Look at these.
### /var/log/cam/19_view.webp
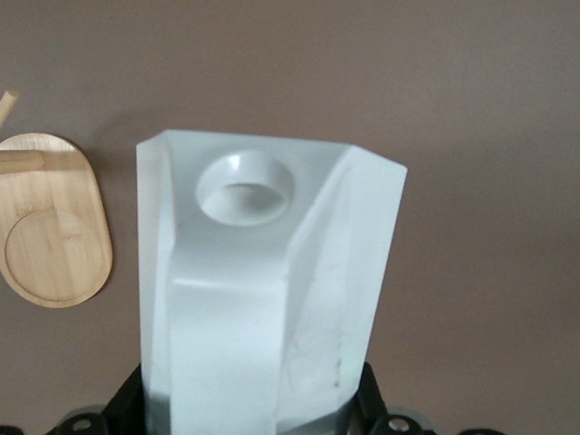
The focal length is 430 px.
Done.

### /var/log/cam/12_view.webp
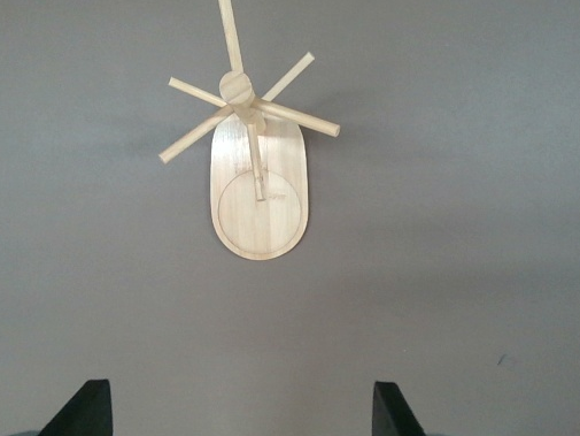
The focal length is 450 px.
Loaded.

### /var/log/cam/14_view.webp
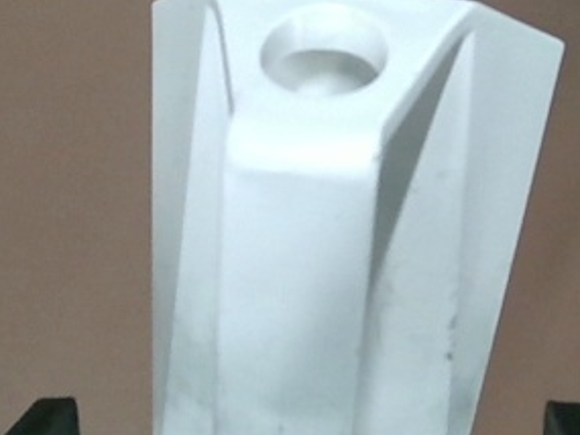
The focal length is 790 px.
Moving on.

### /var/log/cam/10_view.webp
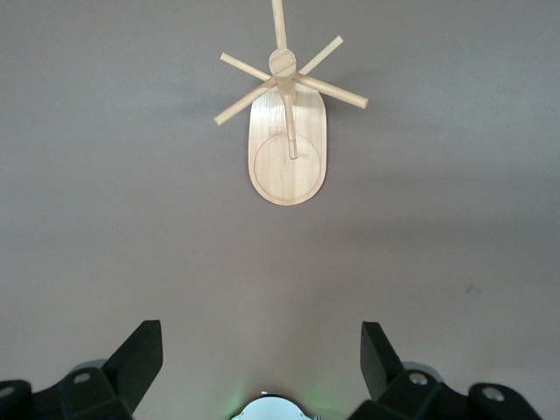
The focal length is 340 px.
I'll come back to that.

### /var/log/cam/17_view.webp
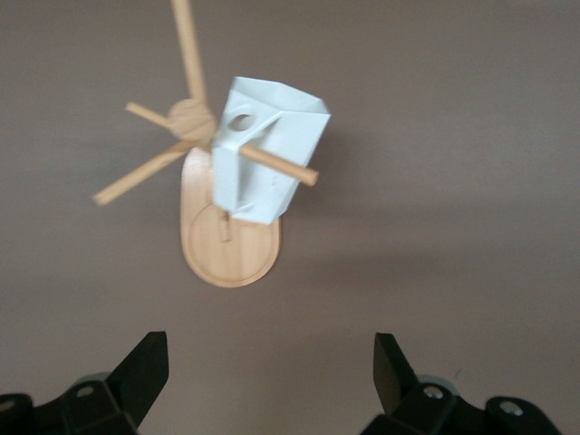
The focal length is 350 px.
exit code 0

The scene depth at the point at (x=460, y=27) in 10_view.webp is 55 cm.
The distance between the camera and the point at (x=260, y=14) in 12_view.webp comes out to 62 cm.
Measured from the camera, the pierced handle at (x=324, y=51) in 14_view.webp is 15 cm away.
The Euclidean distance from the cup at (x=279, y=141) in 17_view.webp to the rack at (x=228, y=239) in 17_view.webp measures 28 cm.
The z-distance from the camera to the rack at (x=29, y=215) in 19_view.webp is 51 cm.
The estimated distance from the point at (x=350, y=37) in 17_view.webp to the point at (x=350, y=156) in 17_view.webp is 17 cm.
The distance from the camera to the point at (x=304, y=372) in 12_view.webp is 67 cm.
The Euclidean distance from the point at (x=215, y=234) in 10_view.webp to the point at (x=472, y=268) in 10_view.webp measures 49 cm.
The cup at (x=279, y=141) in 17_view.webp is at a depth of 24 cm.
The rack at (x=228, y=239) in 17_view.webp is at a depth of 50 cm.
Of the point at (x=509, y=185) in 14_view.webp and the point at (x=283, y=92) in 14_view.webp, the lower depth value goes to the point at (x=283, y=92) in 14_view.webp.
